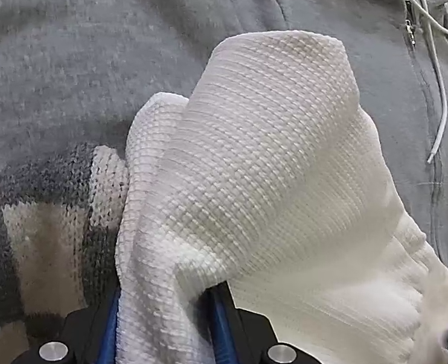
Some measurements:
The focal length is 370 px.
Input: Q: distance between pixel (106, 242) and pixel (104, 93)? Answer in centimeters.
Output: 11.4 cm or so.
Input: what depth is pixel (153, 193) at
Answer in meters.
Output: It's about 0.113 m away.
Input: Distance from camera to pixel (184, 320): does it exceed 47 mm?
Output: yes
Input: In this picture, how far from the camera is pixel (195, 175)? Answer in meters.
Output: It's 0.109 m away.
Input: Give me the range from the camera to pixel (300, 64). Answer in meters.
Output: About 0.123 m from the camera.
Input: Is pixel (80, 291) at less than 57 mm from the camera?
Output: no
